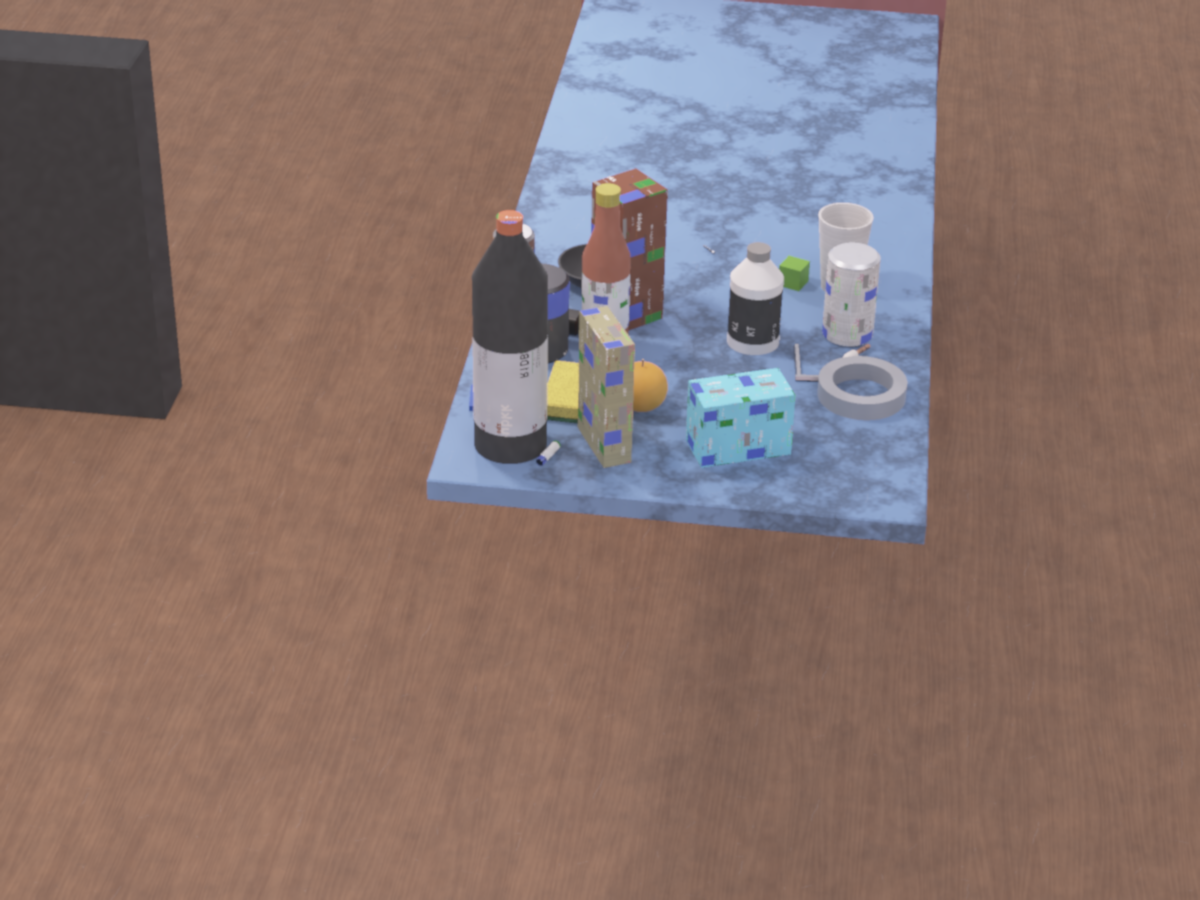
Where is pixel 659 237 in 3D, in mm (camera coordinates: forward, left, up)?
(3015, -76, 272)

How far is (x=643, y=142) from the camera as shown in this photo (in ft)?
11.500

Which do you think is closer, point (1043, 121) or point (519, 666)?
point (519, 666)

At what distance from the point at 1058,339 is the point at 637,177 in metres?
1.953

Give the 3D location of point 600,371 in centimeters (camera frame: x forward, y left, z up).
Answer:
(274.9, -0.1, 9.1)

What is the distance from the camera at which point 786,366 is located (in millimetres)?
3002

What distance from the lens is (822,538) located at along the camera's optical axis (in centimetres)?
418.0

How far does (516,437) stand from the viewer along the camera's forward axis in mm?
2791

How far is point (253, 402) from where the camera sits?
450.4cm

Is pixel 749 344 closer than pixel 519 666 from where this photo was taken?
Yes

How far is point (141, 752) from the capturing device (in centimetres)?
368.5

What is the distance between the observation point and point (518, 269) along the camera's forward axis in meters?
2.678

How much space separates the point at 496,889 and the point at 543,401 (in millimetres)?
969

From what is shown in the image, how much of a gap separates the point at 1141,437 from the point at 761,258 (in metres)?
1.723

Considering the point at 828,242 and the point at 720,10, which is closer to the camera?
the point at 828,242

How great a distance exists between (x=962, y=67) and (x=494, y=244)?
10.954 ft

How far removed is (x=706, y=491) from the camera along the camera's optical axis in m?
2.773
